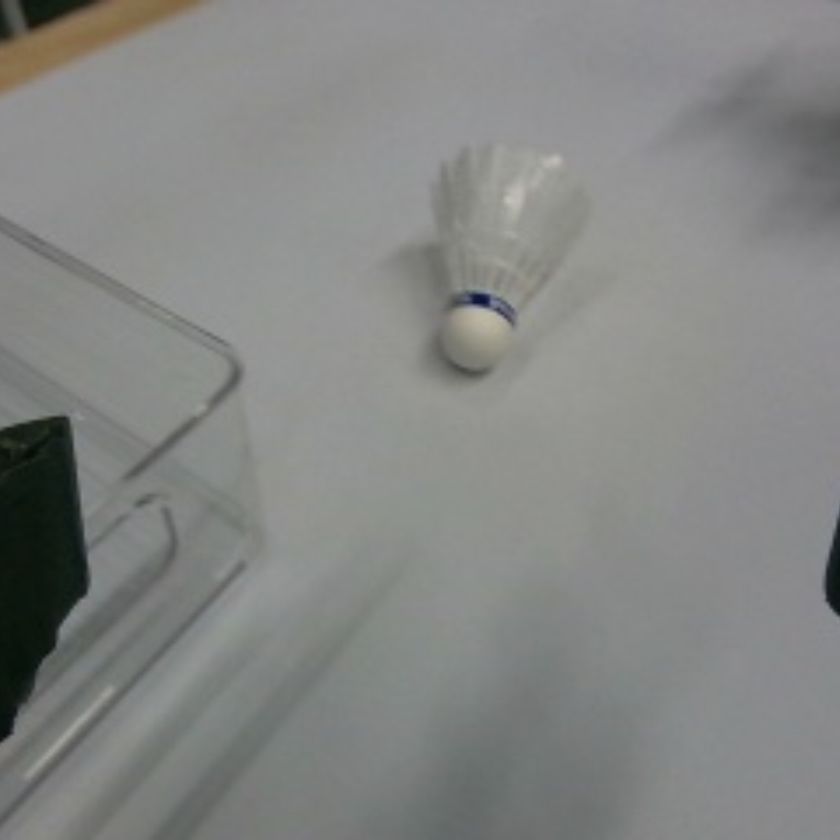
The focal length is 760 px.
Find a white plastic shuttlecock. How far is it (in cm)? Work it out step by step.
Pixel: (512, 197)
Edge pixels: (435, 214), (541, 281)
Span in pixels = sqrt((541 - 435)^2 + (281 - 214)^2) = 125 px
Real span: about 4.9 cm
Depth = focal length * real span / span in pixels = 760 * 4.9 / 125 = 29.8 cm
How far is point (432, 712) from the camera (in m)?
0.206
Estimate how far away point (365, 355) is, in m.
0.292
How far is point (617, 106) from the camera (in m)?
0.422
